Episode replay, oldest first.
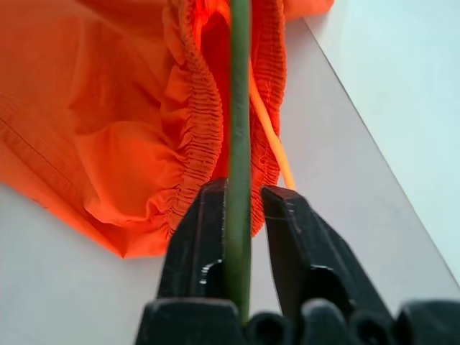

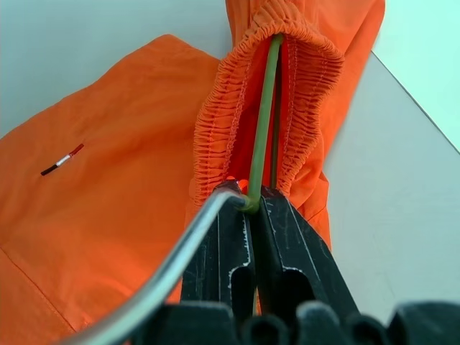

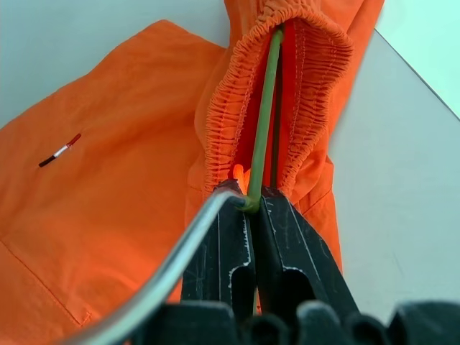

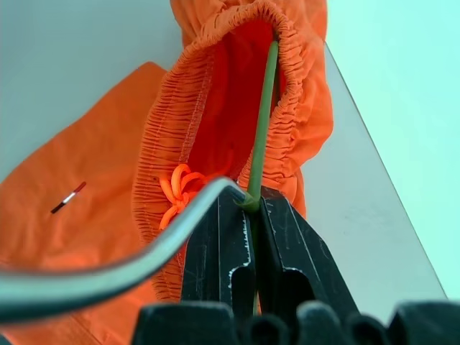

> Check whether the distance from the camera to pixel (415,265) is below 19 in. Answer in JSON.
{"answer": true}
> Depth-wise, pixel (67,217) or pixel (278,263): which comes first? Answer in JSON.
{"answer": "pixel (278,263)"}
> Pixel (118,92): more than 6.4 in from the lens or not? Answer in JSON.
{"answer": true}
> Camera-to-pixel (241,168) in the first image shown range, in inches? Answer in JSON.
{"answer_in": 3.3}
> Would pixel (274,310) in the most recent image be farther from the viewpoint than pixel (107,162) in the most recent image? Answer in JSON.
{"answer": false}
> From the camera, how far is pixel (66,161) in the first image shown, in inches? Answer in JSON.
{"answer_in": 6.9}
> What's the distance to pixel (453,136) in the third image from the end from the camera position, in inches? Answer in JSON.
{"answer_in": 10.3}
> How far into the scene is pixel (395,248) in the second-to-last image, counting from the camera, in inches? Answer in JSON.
{"answer_in": 9.0}
